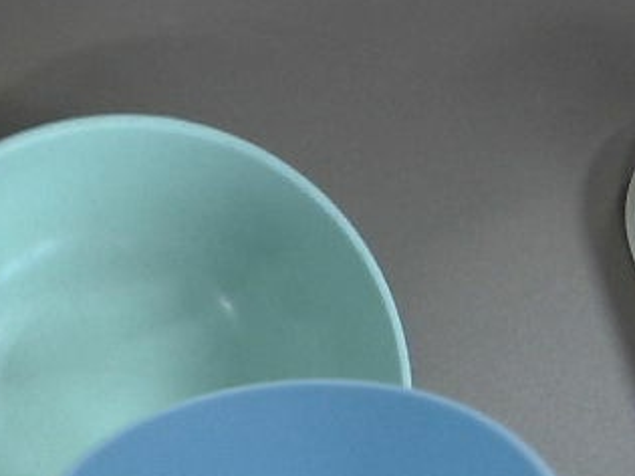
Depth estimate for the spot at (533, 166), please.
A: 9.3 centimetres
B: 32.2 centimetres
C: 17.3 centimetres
B: 32.2 centimetres
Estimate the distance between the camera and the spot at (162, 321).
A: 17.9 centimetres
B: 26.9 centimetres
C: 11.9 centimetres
B: 26.9 centimetres
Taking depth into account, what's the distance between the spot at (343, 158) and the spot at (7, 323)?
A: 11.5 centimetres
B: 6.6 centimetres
A: 11.5 centimetres
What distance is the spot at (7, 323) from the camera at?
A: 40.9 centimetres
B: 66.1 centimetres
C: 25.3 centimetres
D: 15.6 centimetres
C: 25.3 centimetres
